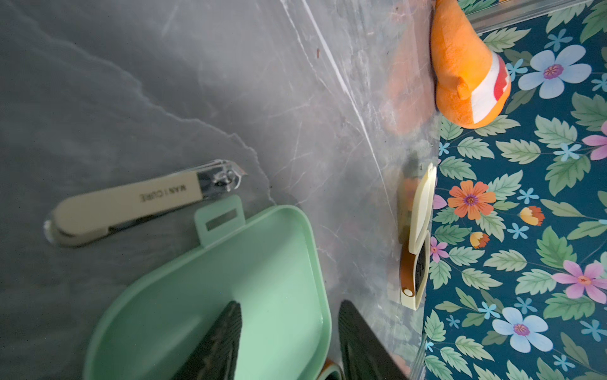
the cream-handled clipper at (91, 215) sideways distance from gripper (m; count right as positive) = -0.060
